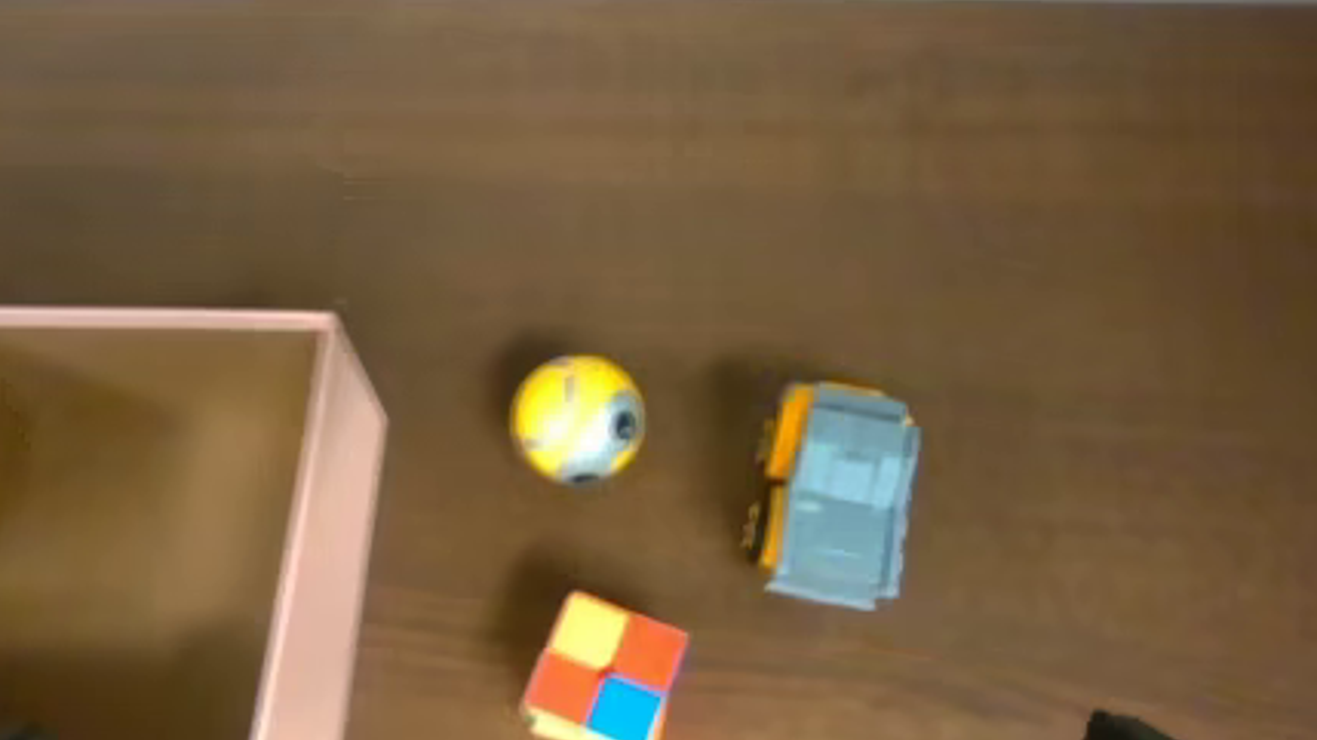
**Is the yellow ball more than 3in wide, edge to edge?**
No

